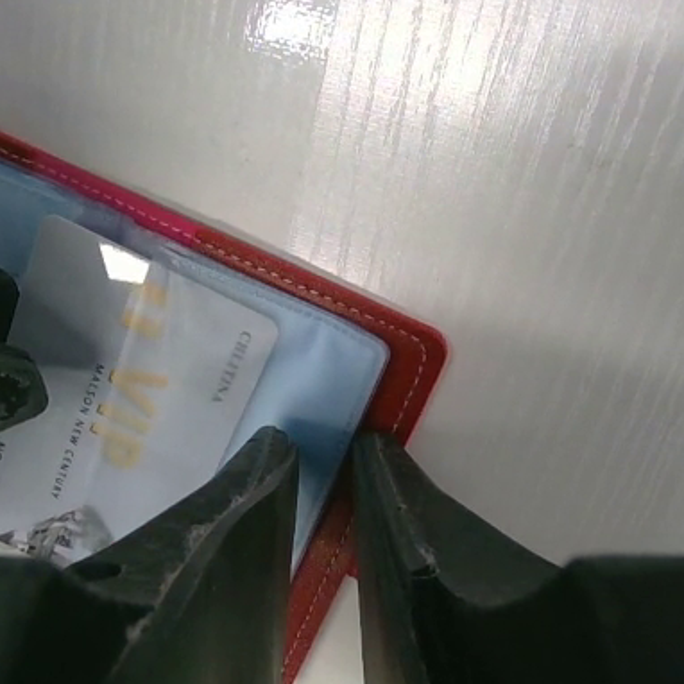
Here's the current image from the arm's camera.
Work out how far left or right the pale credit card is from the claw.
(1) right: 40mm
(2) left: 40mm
(2)
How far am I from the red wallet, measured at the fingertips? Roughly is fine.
29mm
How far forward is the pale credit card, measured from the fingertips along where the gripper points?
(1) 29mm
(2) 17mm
(2)
